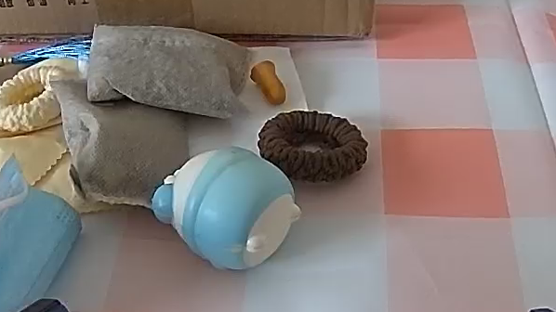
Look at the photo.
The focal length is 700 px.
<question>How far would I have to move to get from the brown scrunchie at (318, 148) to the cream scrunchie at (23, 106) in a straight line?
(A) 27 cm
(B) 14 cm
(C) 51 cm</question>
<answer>B</answer>
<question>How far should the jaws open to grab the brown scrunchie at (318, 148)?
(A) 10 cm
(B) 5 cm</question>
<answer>B</answer>
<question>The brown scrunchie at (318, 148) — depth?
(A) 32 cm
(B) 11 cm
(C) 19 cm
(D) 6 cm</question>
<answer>A</answer>
